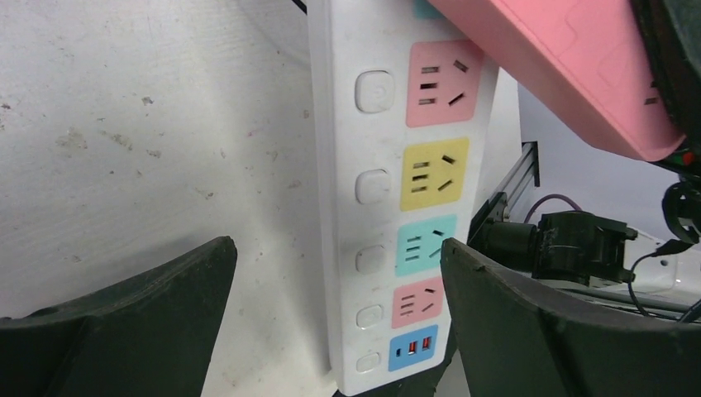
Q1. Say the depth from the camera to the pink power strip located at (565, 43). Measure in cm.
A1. 11.0 centimetres

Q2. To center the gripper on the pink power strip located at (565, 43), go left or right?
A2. Right

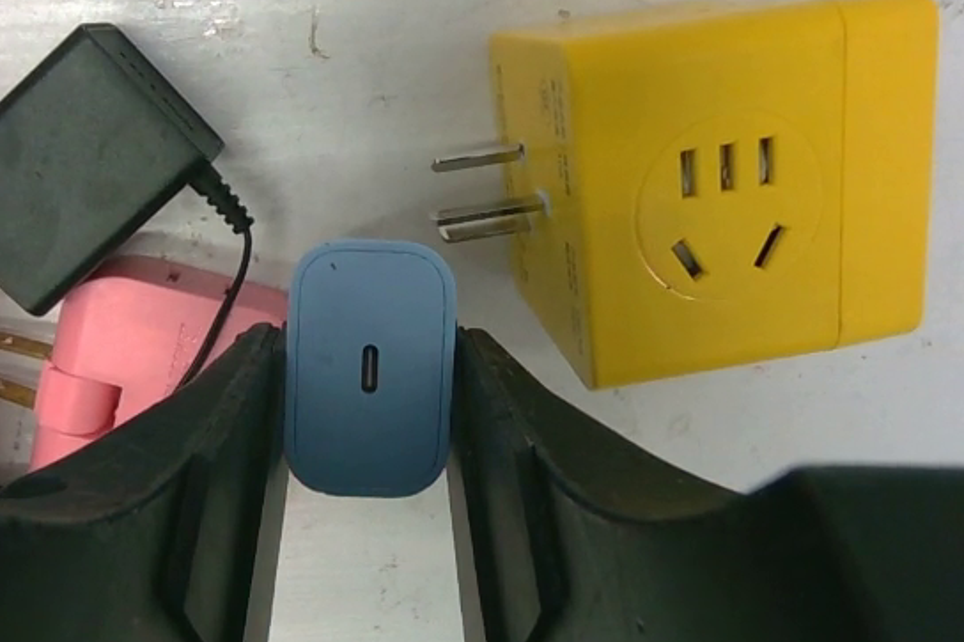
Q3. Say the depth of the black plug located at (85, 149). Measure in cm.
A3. 14.4 centimetres

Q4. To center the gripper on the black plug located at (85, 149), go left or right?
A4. Left

